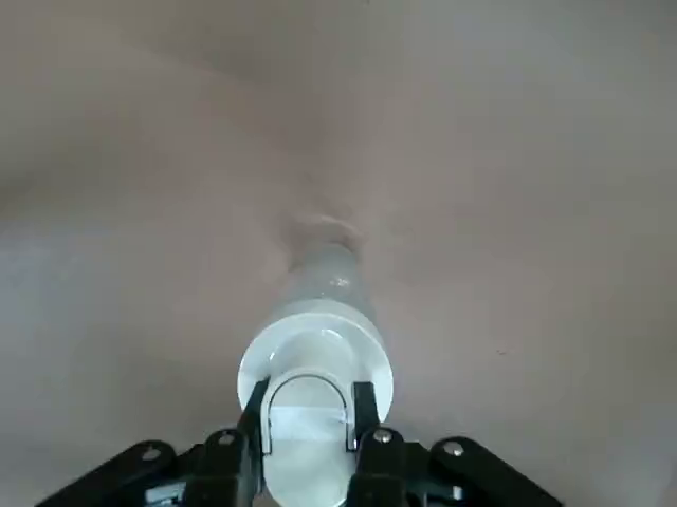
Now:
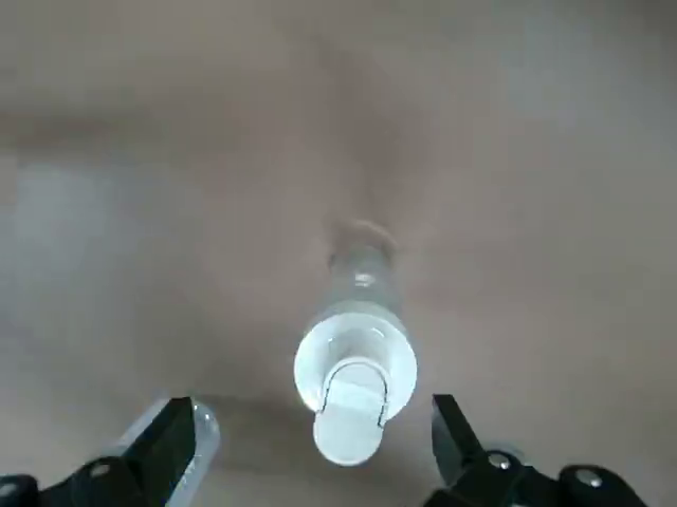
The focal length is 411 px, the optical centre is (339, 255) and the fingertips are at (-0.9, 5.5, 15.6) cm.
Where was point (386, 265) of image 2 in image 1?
[351, 259]
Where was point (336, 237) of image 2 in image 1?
[292, 240]
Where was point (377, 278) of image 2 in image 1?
[340, 277]
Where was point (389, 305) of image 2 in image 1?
[347, 299]
